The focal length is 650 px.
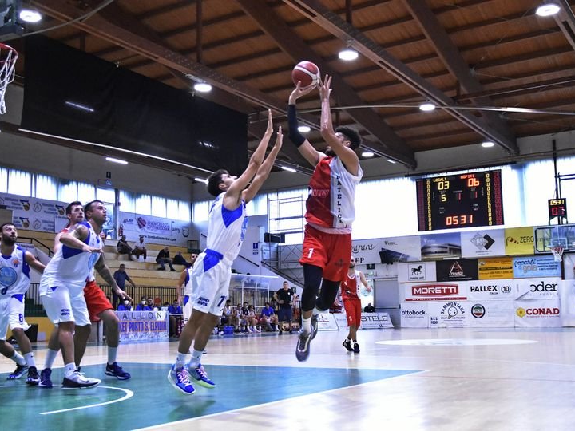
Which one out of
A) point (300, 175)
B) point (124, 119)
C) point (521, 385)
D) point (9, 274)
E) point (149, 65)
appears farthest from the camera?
point (300, 175)

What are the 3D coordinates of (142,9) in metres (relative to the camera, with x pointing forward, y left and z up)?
(18.26, 4.09, 5.82)

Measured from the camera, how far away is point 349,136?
21.0 feet

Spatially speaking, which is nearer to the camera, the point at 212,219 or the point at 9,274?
the point at 212,219

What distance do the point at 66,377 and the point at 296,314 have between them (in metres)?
22.3

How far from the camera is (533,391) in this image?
18.2 ft

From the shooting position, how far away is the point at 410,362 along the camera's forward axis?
28.6ft

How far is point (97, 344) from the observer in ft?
52.7

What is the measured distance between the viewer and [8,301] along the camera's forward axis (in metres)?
7.64

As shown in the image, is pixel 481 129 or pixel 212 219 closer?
pixel 212 219

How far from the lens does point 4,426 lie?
437cm

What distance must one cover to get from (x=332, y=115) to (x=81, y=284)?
61.5ft

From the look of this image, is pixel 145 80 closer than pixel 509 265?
Yes

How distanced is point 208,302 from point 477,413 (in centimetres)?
243

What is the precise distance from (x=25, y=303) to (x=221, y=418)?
17.7 m

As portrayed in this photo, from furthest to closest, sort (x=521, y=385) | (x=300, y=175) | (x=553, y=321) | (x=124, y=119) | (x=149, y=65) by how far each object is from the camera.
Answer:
1. (x=300, y=175)
2. (x=553, y=321)
3. (x=149, y=65)
4. (x=124, y=119)
5. (x=521, y=385)

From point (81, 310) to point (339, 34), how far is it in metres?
10.9

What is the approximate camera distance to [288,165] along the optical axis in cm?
2905

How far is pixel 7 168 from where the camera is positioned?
27040 millimetres

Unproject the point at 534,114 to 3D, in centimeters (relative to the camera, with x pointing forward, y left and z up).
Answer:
(2623, -996, 407)

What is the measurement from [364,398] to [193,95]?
14710mm

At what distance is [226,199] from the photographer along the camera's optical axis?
5.94 meters

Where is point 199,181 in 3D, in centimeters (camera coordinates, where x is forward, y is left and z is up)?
(3665, 499, 192)
